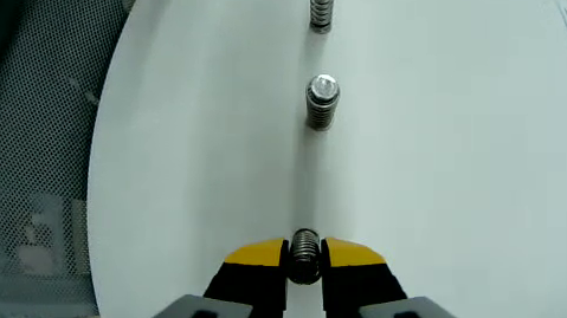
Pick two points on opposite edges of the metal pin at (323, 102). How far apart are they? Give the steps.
Actual size ≈ 1.4 cm
Endpoints: (307, 102), (336, 102)
Size in the image = 336 - 307 = 29 px
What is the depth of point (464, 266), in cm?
13.8
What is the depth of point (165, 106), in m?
0.172
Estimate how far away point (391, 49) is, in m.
0.178
